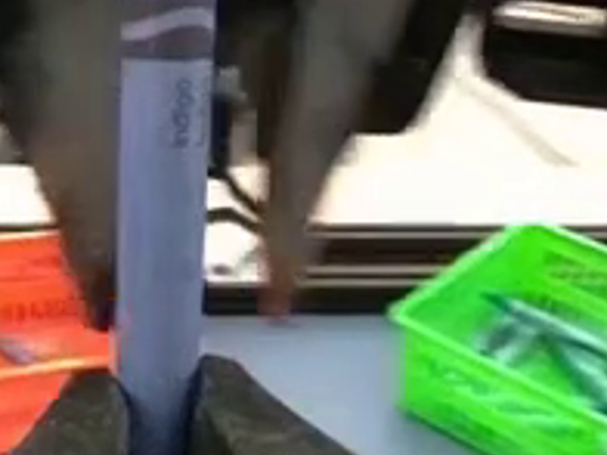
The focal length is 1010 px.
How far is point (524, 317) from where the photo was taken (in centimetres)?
59.2

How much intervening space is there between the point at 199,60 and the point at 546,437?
41.3cm

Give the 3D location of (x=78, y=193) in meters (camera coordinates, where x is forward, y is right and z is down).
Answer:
(0.130, -0.029, -0.005)

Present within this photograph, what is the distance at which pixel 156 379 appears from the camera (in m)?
0.098

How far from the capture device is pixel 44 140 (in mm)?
137

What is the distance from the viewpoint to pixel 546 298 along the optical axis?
1.999ft

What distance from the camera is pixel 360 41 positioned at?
0.459 feet

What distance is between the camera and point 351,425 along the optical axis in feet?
1.657

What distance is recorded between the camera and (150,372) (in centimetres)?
9.8

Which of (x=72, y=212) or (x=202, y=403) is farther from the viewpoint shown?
(x=72, y=212)

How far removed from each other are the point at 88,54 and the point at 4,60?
0.024 meters

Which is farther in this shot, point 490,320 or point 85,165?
point 490,320

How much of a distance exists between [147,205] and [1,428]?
357mm

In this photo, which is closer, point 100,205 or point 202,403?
point 202,403

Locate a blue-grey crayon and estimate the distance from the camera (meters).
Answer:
(159,171), 0.094 meters

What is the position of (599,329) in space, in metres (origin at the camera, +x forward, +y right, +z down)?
(0.598, 0.154, 0.056)

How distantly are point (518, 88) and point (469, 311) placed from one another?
0.378 meters

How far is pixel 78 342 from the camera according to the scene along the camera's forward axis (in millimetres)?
512
